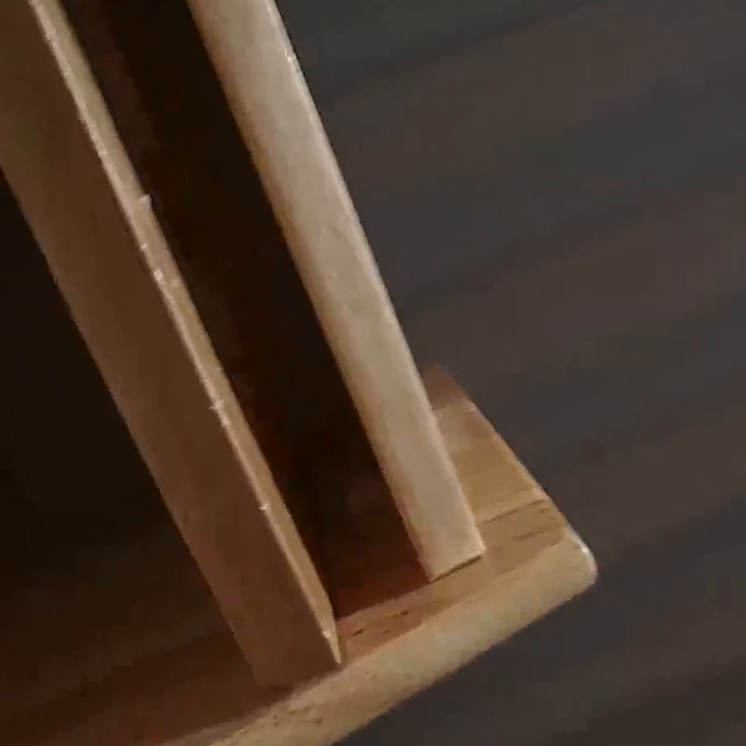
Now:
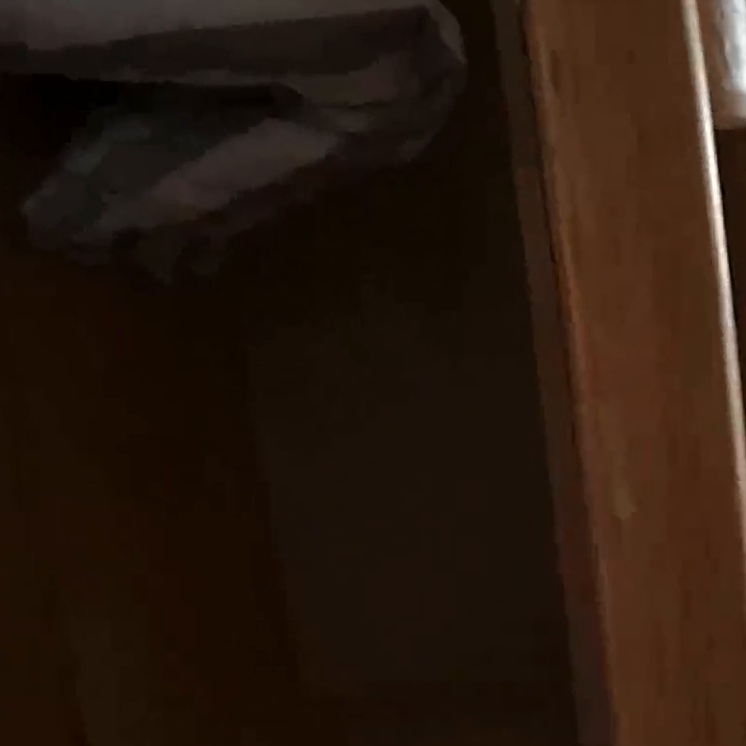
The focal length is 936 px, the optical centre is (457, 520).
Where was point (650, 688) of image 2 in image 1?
[51, 209]
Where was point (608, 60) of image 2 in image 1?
out of view
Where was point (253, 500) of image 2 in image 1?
out of view
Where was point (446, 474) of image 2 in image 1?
hidden
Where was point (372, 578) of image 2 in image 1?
[62, 395]
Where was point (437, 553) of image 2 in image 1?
hidden
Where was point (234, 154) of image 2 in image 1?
out of view
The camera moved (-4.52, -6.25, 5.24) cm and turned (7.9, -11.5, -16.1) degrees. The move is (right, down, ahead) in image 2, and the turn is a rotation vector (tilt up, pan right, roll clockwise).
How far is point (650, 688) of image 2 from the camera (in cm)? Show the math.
Match in image 1: (51, 209)
Lens distortion: too large to triangulate
Depth ≈ 11.3 cm
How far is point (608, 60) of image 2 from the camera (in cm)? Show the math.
Match in image 1: out of view, so can't triangulate
Depth ≈ 10.0 cm
